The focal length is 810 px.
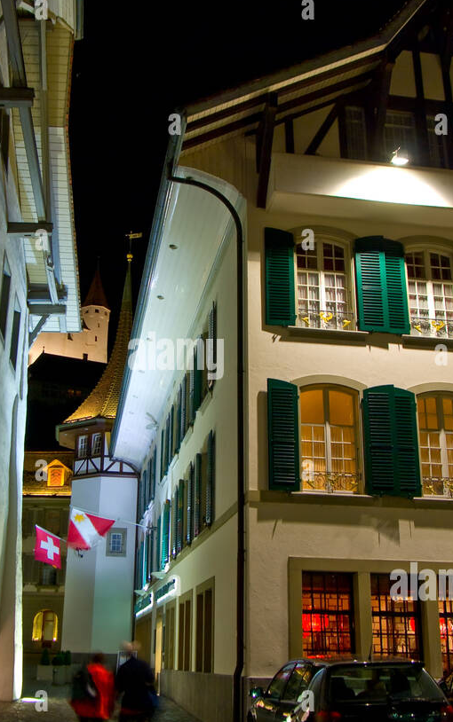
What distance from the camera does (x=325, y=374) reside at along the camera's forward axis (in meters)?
15.8

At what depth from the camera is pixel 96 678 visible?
10870mm

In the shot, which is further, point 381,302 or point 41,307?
point 41,307

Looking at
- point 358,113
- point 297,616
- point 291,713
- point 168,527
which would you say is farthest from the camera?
point 168,527

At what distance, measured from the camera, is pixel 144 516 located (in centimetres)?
3547

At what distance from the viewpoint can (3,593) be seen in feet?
73.3

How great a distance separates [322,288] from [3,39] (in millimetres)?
9854

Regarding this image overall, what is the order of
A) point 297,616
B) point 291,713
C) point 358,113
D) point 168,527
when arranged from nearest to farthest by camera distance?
point 291,713, point 297,616, point 358,113, point 168,527

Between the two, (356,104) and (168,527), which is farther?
(168,527)

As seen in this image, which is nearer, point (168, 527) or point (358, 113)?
point (358, 113)

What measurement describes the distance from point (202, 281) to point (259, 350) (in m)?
5.45

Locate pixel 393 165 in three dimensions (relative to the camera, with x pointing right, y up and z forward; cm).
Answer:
(339, 397, 1694)

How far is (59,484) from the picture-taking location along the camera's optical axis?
192ft

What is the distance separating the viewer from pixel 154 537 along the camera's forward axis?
99.3 feet

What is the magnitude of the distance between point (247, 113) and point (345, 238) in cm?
324

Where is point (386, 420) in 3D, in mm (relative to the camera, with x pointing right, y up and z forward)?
(3036, -1150, 15584)

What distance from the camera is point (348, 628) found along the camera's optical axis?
574 inches

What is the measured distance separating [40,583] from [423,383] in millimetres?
43555

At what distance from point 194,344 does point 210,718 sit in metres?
9.50

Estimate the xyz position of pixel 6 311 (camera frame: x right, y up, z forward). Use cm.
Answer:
(-593, 133, 2161)

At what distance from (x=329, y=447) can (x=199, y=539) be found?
5520 millimetres

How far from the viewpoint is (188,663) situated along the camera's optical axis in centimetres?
2077

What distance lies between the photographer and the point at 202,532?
755 inches
